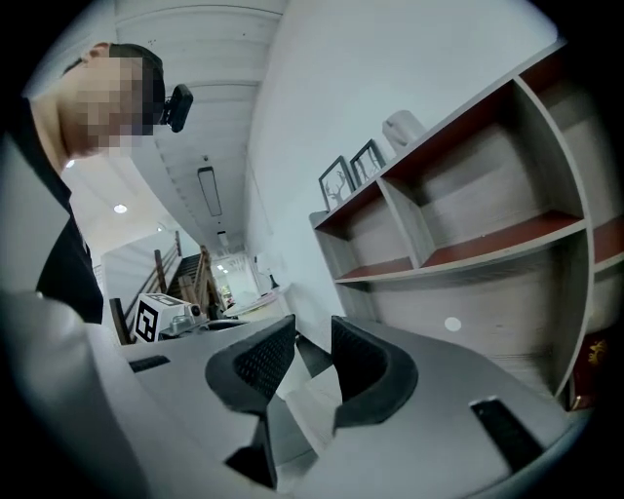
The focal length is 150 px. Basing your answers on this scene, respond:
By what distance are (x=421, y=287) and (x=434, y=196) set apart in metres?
0.255

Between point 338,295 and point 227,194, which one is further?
point 227,194

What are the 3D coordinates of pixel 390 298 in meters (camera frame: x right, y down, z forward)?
(0.278, 0.185, 0.476)

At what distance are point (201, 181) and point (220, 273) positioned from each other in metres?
3.453

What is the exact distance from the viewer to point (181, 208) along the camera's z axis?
210.3 centimetres

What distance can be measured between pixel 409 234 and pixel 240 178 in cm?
267.1

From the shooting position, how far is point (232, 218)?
132.45 inches

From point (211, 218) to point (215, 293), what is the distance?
193.0 centimetres

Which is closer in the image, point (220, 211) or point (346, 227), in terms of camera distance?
point (346, 227)

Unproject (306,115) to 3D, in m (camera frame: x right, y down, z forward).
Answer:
(-0.029, -0.634, 0.569)

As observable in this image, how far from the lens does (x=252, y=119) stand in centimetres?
127.6

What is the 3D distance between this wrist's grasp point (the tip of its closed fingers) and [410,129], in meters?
0.362

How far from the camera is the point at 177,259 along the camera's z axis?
4194mm

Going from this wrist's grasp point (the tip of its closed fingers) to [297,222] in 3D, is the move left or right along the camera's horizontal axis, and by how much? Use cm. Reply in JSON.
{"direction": "left", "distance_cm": 8.8}

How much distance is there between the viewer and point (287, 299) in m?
1.735

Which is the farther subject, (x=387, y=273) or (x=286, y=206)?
(x=286, y=206)

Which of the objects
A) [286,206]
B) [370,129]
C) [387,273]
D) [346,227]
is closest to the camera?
[387,273]

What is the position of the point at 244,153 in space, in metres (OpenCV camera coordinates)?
(-0.966, -1.324, 1.770)

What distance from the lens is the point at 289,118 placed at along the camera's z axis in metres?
0.697

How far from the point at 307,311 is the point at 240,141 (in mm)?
2153

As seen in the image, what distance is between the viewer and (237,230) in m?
4.082

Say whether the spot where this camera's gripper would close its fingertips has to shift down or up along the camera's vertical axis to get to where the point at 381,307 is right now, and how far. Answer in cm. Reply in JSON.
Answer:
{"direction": "down", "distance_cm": 18.2}

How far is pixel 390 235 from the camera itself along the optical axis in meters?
0.422

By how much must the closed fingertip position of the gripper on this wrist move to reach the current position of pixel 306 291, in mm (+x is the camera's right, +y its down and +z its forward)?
(-40, 298, 1014)

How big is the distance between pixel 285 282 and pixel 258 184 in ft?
3.710

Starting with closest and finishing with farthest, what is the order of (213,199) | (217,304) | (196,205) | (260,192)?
(260,192)
(213,199)
(196,205)
(217,304)

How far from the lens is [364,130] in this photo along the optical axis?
0.379 m
